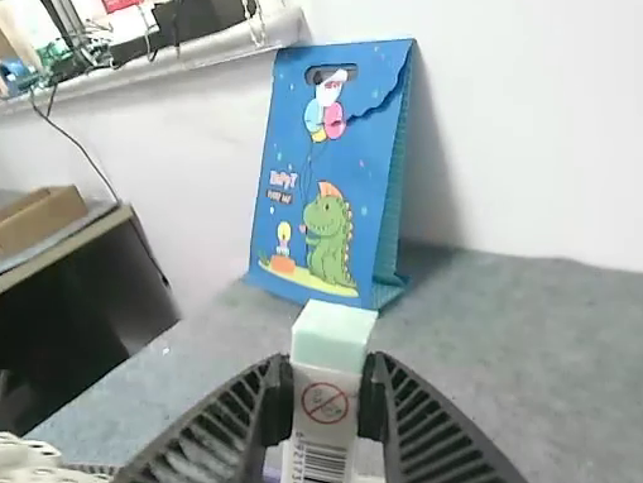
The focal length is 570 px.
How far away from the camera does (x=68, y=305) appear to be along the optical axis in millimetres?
1267

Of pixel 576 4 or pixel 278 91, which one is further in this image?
pixel 278 91

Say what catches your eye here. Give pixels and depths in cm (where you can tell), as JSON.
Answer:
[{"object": "blue gift bag", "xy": [332, 183], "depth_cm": 56.4}, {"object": "pale-green eraser", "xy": [335, 331]}]

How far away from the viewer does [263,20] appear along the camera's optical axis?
0.585 m

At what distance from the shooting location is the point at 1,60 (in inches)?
52.98

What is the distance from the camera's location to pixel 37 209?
117.2 cm

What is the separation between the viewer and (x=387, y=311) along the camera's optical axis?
54.0 cm

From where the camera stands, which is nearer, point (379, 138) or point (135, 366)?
point (379, 138)

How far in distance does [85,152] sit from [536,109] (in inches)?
38.94

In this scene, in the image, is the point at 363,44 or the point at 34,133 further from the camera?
the point at 34,133

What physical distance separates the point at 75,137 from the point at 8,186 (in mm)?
784

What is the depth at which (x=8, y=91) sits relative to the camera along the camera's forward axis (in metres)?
1.374

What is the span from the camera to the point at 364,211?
1.748ft

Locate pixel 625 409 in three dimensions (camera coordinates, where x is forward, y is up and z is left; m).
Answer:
(0.350, -0.107, -0.195)

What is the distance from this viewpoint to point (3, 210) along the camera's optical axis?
127.7 centimetres

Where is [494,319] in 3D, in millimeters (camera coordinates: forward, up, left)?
(474, -66, -147)

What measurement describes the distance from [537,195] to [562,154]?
1.89 inches

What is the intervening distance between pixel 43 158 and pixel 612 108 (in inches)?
53.07
